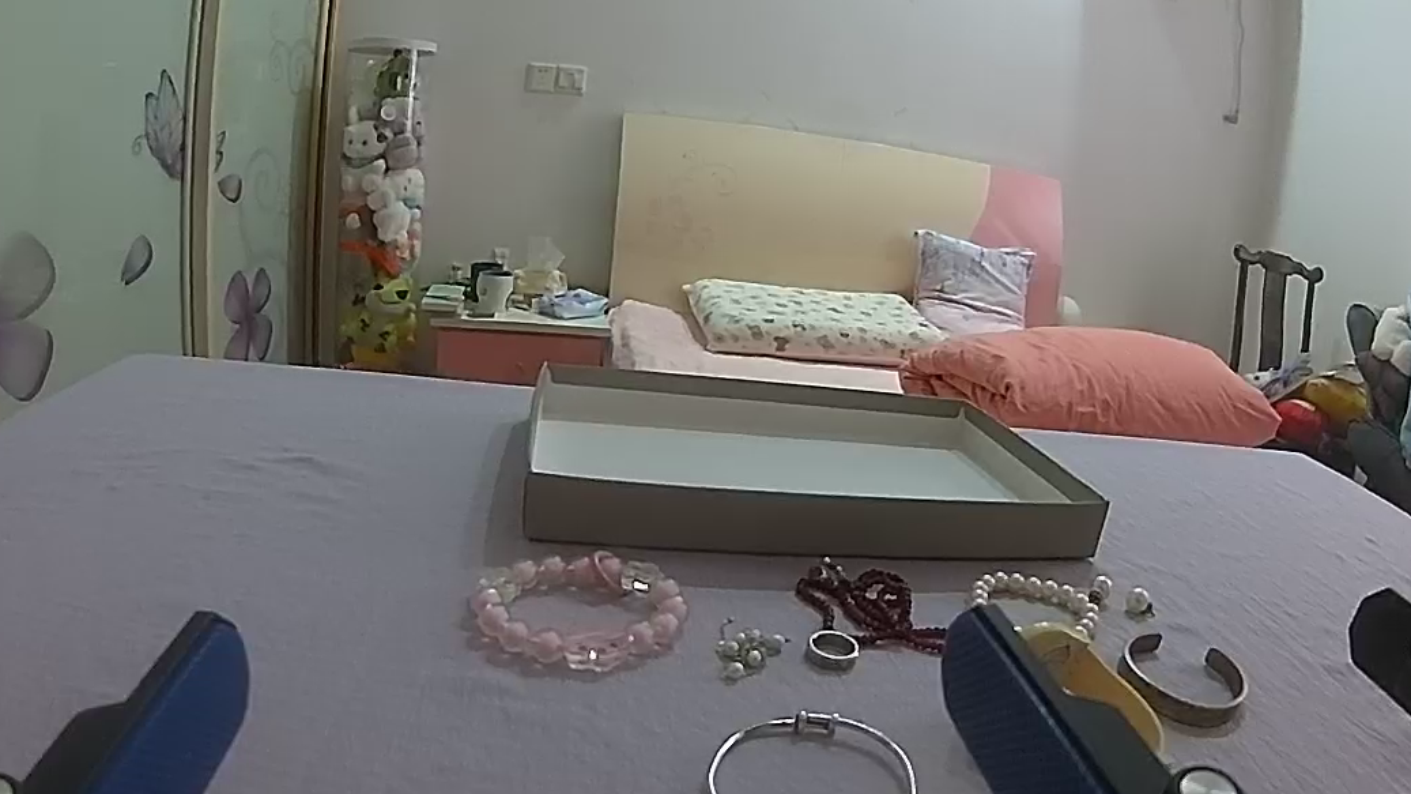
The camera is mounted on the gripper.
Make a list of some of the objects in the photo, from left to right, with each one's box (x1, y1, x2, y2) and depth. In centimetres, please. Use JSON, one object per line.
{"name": "pink bead bracelet", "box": [471, 552, 690, 673], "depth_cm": 36.4}
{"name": "dark red bead necklace", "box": [795, 558, 946, 655], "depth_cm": 35.8}
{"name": "silver ring", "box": [807, 629, 860, 671], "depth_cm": 32.8}
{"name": "pink pillow", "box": [901, 327, 1280, 447], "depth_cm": 133.1}
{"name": "white pearl bracelet", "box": [972, 572, 1113, 640], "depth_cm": 36.0}
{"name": "dark wooden chair", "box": [1229, 245, 1325, 372], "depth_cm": 211.7}

